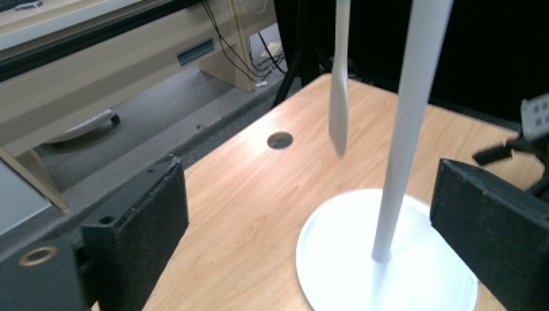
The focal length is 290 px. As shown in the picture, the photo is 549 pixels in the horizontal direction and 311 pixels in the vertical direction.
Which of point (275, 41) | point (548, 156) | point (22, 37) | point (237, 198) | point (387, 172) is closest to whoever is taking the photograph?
point (387, 172)

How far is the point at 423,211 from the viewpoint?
39.1 cm

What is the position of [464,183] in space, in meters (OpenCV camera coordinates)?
(0.053, 0.008, 0.080)

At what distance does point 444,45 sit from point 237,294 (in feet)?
4.116

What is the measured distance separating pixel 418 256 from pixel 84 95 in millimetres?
1337

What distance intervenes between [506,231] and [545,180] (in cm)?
32.1

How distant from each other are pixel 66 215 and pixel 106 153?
0.405 meters

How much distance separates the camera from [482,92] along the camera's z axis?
3.892 feet

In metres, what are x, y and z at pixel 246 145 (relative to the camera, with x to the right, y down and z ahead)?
(-0.052, -0.019, 0.558)

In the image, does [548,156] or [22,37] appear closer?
[548,156]

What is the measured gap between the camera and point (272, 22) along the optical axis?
1.715 metres

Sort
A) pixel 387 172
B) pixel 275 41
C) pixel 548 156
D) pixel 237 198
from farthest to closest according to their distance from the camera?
1. pixel 275 41
2. pixel 237 198
3. pixel 548 156
4. pixel 387 172

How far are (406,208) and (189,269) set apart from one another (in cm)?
30.5

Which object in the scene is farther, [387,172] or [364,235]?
[364,235]

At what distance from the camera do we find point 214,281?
0.378 meters

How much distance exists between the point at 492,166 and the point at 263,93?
4.797 feet

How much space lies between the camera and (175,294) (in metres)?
0.374

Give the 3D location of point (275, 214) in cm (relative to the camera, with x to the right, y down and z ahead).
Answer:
(0.1, 8.8, 43.7)

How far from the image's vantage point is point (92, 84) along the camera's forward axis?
121.1 centimetres

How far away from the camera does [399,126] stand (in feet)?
0.684

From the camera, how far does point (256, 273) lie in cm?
37.7

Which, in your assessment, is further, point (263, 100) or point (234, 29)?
point (263, 100)

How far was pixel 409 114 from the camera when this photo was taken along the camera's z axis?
0.639 ft
